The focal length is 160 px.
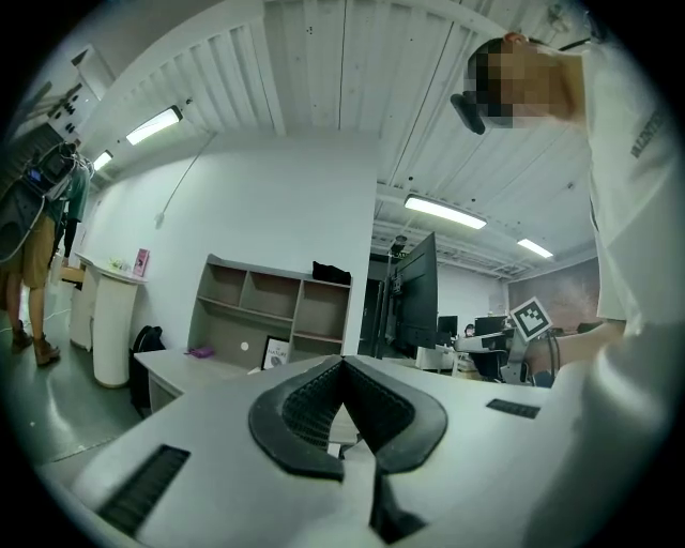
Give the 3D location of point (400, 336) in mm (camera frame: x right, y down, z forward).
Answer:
(443, 471, 1130)

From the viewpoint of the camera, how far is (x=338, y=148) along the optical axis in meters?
1.22

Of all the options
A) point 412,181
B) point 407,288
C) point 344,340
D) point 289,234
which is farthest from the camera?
point 412,181

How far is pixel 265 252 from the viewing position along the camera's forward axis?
95.2 centimetres

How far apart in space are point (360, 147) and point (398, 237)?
1.62 metres

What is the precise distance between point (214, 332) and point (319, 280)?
2.478 ft

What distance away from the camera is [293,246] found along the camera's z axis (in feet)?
3.18

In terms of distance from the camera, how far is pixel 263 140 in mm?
1213

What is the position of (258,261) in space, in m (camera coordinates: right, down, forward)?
(-0.523, -0.080, 0.936)

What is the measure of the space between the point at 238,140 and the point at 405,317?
7.639 ft

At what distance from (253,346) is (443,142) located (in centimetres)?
236.6

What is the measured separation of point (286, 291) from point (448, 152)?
2049 mm

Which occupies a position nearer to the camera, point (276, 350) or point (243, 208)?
point (276, 350)

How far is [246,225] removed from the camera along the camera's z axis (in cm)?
99.0

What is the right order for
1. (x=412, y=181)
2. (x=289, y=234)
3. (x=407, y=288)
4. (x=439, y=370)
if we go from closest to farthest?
(x=289, y=234)
(x=407, y=288)
(x=412, y=181)
(x=439, y=370)

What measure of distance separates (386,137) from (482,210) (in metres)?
1.81

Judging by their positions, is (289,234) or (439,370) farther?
(439,370)

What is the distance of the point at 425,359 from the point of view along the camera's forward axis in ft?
9.97

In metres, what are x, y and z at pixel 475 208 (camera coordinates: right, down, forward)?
(1.991, -0.992, 1.889)

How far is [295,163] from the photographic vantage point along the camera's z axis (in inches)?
45.02

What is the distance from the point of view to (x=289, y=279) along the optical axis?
0.87 meters

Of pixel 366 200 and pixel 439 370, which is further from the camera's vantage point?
pixel 439 370

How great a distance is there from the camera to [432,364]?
3.02 metres
